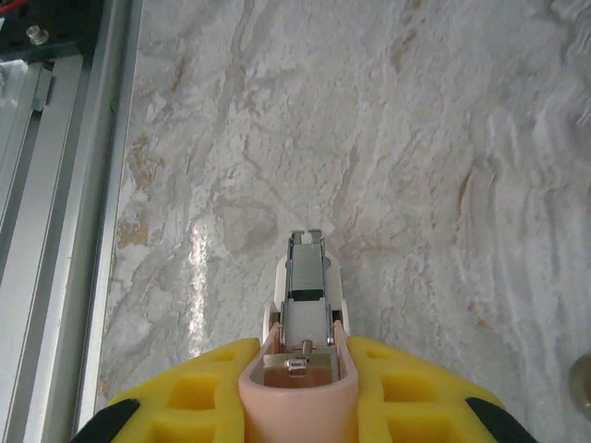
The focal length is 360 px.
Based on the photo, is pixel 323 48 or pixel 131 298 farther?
pixel 323 48

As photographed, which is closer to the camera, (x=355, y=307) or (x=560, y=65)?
(x=355, y=307)

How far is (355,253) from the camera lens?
170mm

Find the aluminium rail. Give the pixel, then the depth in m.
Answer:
[55, 185], 0.211 m

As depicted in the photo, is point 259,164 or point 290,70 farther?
point 290,70

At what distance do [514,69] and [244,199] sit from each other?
16.8 cm

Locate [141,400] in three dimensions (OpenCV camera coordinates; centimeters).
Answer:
(-2.8, 3.2, 6.4)

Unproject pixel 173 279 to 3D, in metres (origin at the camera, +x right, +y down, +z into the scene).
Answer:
(-0.061, 0.028, 0.177)

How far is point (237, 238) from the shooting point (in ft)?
0.594

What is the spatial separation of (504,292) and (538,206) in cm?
4.6

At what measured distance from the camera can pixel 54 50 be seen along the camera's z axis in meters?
0.250

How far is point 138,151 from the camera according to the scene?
212 millimetres

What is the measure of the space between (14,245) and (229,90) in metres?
0.150

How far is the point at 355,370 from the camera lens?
0.070 m

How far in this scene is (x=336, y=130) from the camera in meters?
0.199

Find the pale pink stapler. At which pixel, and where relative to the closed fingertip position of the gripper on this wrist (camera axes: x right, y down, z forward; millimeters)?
(297,401), offset (-1, -6, -35)

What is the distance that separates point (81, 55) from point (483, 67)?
267mm

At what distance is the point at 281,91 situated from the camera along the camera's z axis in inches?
8.49

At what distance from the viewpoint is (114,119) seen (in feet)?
0.755
